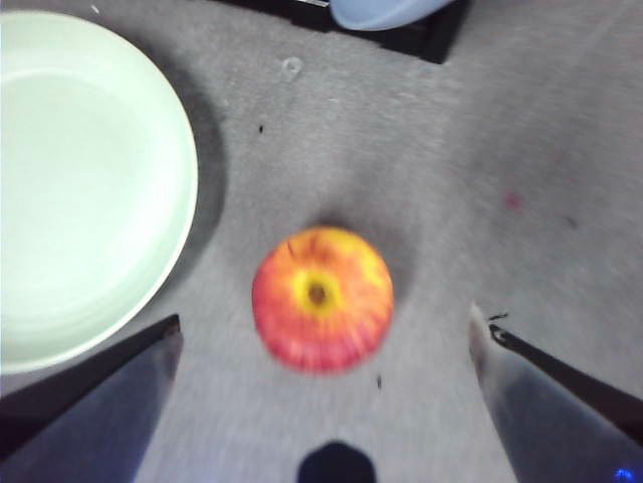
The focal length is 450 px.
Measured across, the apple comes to 6.5 cm.
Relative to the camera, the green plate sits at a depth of 27.1 cm.
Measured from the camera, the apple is 20.7 cm away.
